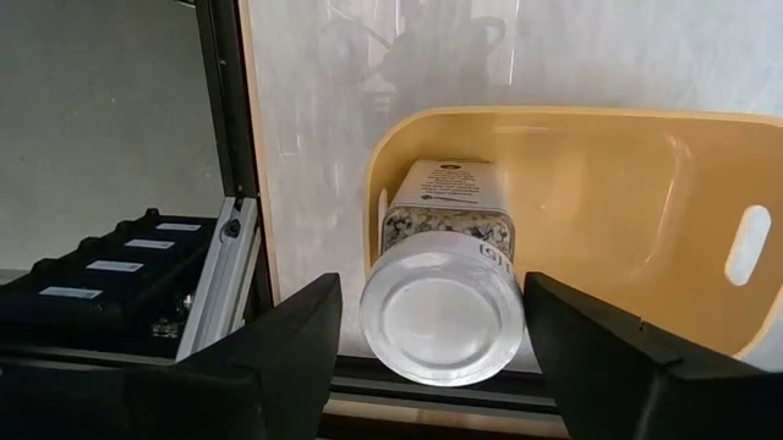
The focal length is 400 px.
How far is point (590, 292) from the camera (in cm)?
21.6
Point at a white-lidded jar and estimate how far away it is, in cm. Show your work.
Location: (443, 287)
Edges: (370, 274), (513, 274)
Apparent size = 513 - 370 = 143 px
True size ≈ 3.9 cm
Depth = focal length × true size / apparent size = 400 × 3.9 / 143 = 10.9 cm
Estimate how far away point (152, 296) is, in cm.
30.8
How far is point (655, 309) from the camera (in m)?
0.183
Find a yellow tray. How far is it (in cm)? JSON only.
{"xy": [612, 220], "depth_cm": 20.2}
